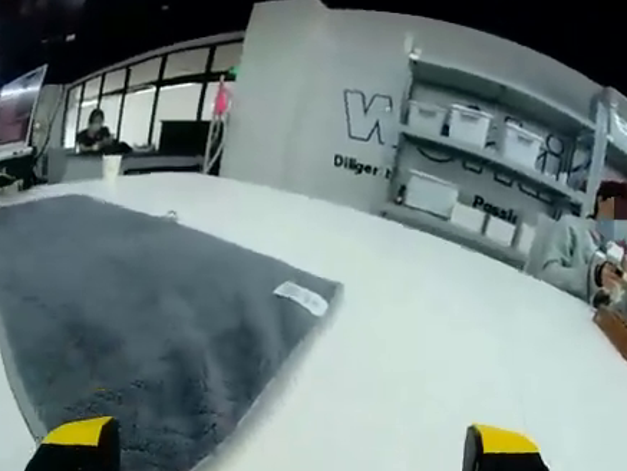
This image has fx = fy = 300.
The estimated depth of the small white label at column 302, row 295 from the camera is 0.31m.
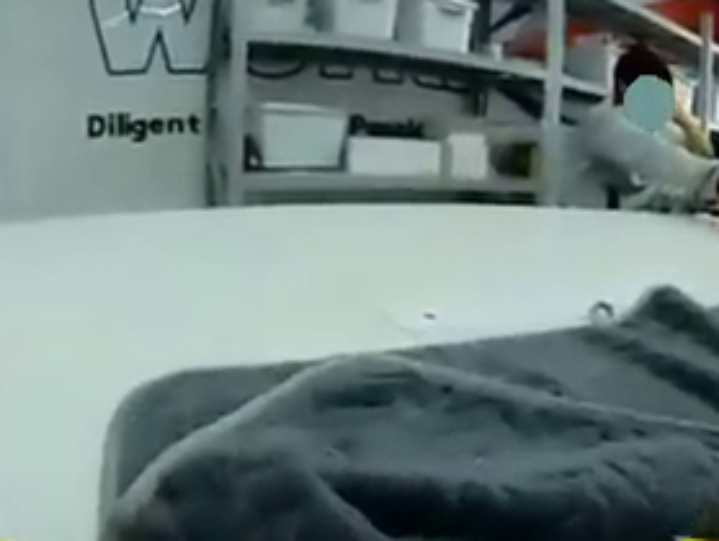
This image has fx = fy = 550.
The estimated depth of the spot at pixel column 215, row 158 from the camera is 2.45m.
